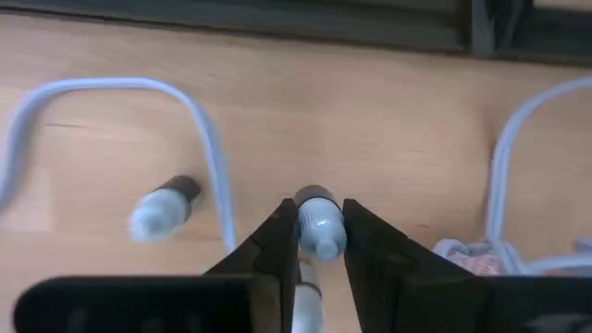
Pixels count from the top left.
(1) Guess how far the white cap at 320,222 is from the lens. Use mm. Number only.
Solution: 92
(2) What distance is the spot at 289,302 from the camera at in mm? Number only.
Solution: 75
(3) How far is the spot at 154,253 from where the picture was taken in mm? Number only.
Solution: 157
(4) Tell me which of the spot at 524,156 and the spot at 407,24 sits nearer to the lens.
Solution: spot at 407,24
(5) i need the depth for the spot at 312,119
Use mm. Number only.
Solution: 146
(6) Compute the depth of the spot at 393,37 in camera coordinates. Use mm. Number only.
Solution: 130
